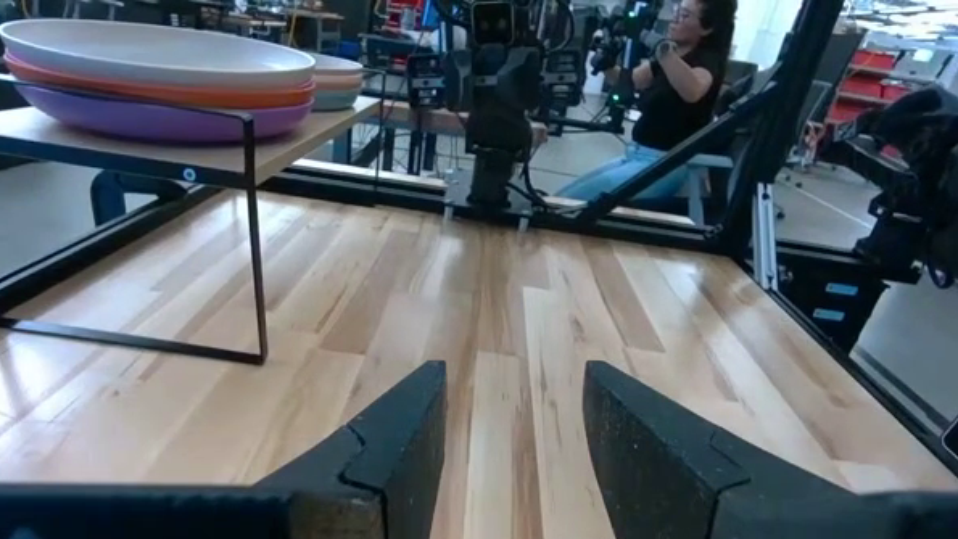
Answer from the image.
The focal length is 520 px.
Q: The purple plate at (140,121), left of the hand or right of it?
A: Left.
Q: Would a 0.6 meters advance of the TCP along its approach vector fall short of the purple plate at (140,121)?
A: No.
